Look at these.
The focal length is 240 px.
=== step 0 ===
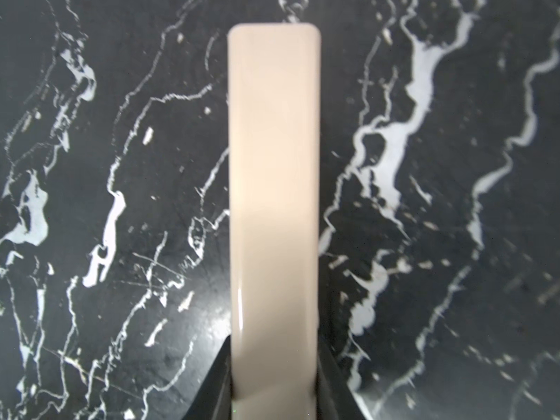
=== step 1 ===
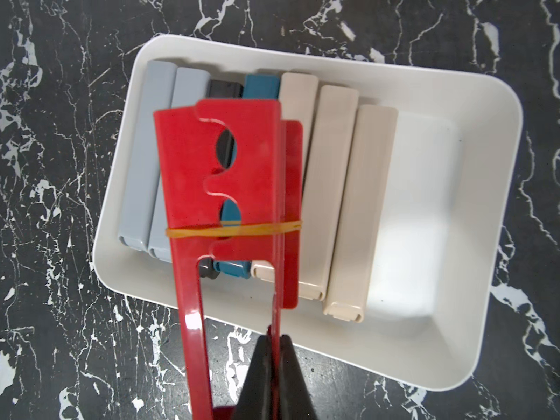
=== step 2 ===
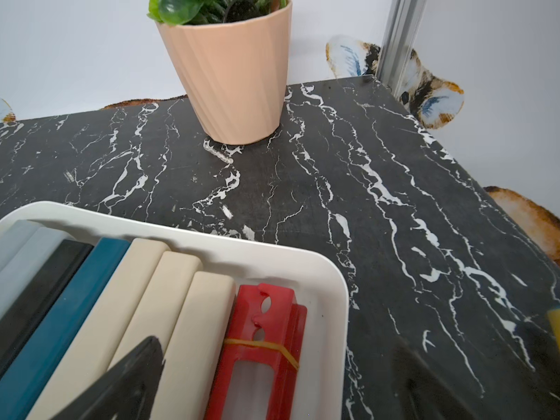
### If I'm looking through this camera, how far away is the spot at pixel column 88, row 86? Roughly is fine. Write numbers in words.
thirty-eight centimetres

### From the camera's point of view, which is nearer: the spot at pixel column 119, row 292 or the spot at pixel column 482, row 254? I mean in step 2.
the spot at pixel column 119, row 292

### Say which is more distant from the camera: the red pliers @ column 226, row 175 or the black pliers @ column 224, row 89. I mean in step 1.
the black pliers

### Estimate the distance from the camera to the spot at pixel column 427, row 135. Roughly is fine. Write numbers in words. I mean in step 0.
nine centimetres

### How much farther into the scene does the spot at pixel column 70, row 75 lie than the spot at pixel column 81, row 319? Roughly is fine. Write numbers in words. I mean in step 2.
twenty-three centimetres

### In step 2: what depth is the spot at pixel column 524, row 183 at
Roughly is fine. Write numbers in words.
twenty-five centimetres

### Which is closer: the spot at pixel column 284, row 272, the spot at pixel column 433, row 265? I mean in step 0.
the spot at pixel column 284, row 272

